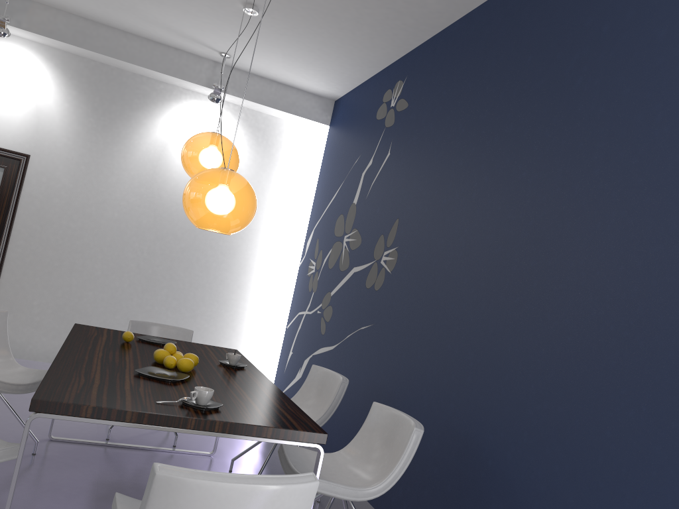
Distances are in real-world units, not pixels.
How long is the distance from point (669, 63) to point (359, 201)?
3.20 meters

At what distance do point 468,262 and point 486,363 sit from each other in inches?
25.7

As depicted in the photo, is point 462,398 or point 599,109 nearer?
point 599,109

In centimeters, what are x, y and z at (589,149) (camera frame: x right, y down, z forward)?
(118, -49, 276)

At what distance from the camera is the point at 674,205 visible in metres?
2.26

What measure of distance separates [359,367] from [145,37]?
4073 millimetres

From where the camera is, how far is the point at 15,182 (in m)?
5.97

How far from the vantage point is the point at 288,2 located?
4639 millimetres

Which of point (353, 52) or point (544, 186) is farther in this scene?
point (353, 52)

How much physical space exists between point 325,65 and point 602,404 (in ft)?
14.4

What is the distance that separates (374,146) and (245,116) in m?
2.10

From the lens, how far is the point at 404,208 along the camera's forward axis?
4.49 m

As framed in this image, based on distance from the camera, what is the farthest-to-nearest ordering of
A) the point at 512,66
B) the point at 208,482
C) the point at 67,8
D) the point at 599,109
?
the point at 67,8
the point at 512,66
the point at 599,109
the point at 208,482

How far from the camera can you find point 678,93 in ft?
7.75

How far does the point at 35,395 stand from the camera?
2092mm

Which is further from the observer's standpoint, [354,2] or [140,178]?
[140,178]

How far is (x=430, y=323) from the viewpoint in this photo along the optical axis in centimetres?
376

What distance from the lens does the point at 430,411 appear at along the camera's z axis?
11.6 feet

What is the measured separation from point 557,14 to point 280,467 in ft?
11.5

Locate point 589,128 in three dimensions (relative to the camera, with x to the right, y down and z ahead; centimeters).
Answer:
(119, -60, 279)

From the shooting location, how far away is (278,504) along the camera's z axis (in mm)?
1691

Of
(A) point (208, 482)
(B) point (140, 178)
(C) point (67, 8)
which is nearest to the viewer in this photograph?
(A) point (208, 482)

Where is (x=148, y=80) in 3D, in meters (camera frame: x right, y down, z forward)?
(-2.08, -1.89, 6.40)
